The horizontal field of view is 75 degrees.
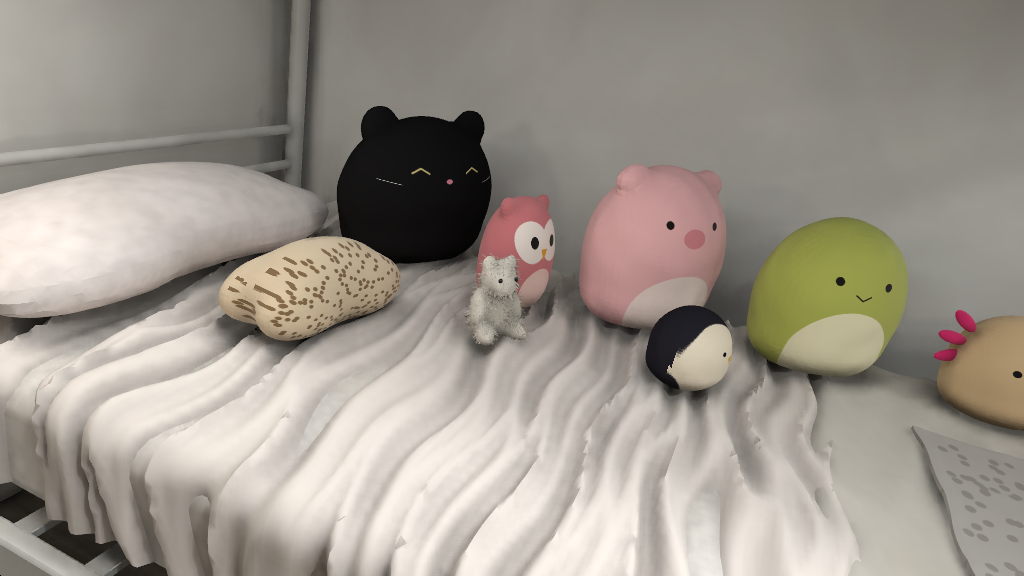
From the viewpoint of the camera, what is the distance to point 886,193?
119.2cm

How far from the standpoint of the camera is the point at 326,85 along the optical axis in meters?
1.581

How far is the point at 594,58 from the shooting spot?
1323 mm

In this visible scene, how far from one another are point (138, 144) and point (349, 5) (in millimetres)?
560

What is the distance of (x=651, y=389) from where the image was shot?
970 millimetres

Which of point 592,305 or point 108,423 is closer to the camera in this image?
point 108,423

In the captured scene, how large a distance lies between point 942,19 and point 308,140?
1.325 m

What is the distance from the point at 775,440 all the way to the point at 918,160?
1.993ft

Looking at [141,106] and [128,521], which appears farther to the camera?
[141,106]

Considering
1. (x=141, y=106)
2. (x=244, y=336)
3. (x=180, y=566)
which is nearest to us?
(x=180, y=566)

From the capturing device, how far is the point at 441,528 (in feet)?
2.129

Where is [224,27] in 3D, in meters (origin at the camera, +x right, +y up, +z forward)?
(-0.605, 0.549, 1.410)

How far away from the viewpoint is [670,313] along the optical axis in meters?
1.001

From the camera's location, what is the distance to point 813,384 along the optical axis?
1106 millimetres

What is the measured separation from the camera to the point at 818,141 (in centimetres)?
121.1

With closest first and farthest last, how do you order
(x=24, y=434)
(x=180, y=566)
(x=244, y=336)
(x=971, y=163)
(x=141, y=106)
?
(x=180, y=566) < (x=24, y=434) < (x=244, y=336) < (x=971, y=163) < (x=141, y=106)

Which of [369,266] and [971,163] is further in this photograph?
[971,163]

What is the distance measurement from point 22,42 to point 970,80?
1529 millimetres

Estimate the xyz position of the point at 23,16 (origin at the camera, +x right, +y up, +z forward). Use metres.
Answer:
(-0.766, 0.426, 1.050)

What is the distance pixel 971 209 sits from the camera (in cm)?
114.9

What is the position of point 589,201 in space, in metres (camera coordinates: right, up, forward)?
(0.163, 0.182, 1.410)

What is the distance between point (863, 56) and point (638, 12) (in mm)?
402

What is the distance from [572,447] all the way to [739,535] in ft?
0.694
